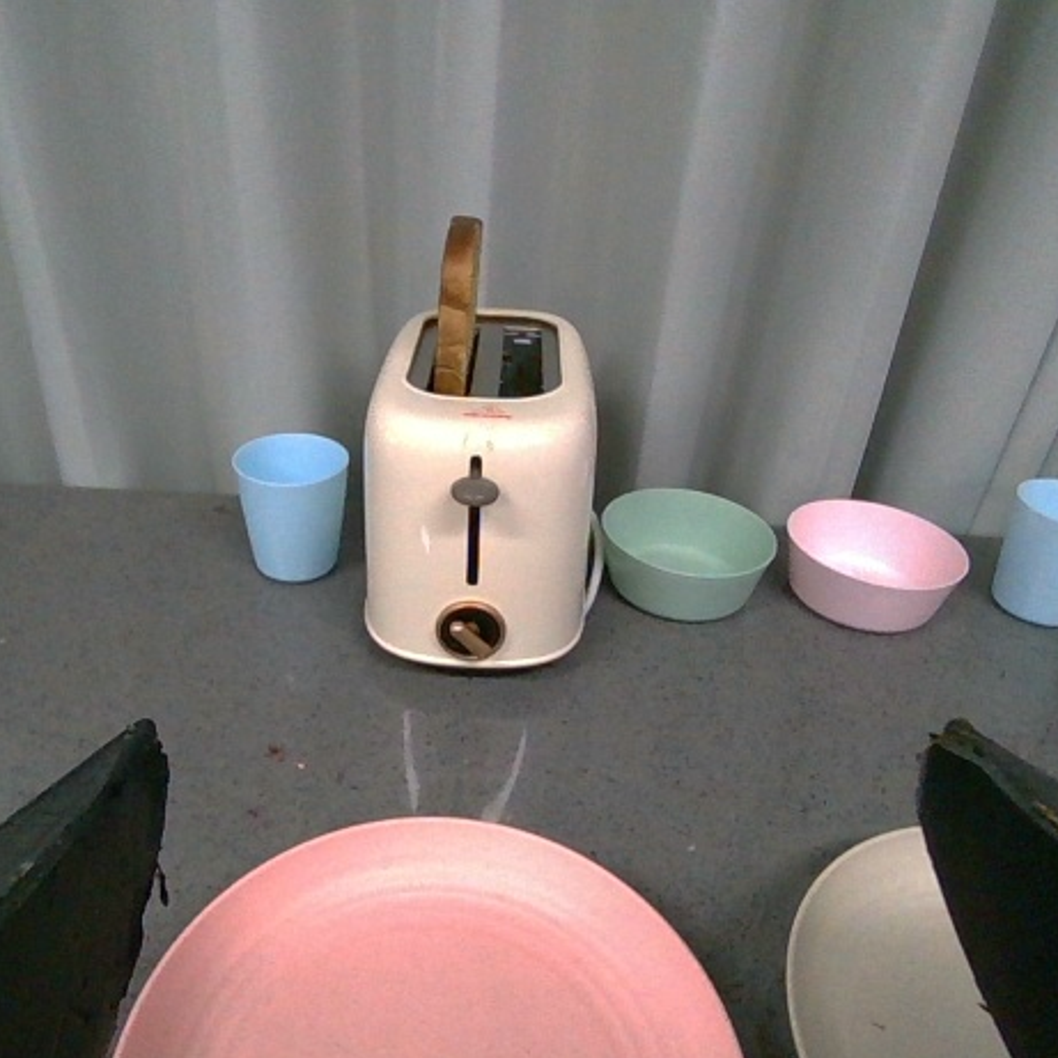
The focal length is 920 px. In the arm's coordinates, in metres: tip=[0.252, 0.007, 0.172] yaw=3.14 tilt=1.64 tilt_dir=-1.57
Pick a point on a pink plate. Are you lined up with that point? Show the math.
Pink plate: pixel (425, 971)
Spot straight below the gripper: below the image
Gap right in the image: about -0.015 m
Gap up in the image: about 0.190 m
Image right, in the arm's axes = (cos(yaw), sin(yaw)) = (cos(3.14), sin(3.14)) = (-1.000, 0.002)
Image up, in the arm's axes = (-sin(yaw), cos(yaw)) = (-0.002, -1.000)
Move = gap right * image right + gap up * image up = -0.015 * (-1.000, 0.002) + 0.190 * (-0.002, -1.000) = (0.015, -0.190) m
Target = tip + move = (0.252, 0.007) + (0.015, -0.190) = (0.267, -0.183) m
Length of the move = sqrt(0.015^2 + (-0.190)^2) = 0.191 m
Lined up (within 0.02 m)? 0.191 >= 0.02, so no
